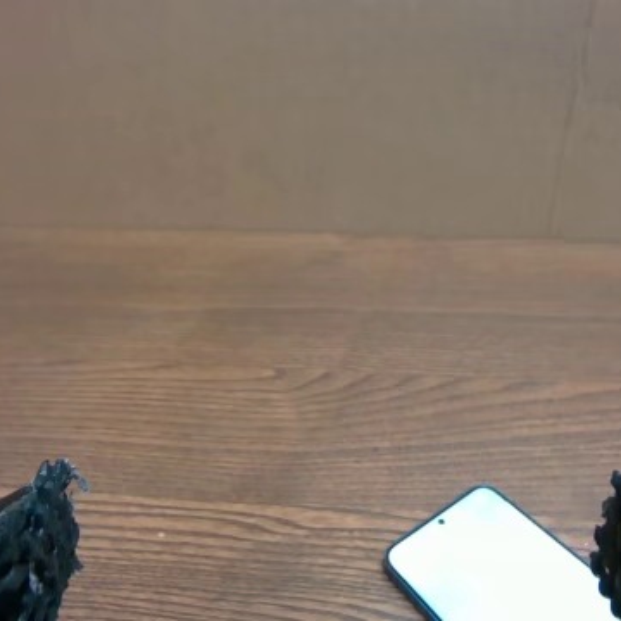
How far does the hand have to reach forward to get level with the phone, in centimeters? Number only. 11.2
The phone relative to the end effector axis, up/down, as seen from the wrist camera, in centimeters? Number only. Use signs: + is up. -15.0
sideways move needed to align with the phone, in centimeters? Number only. Count left as positive. -6.3
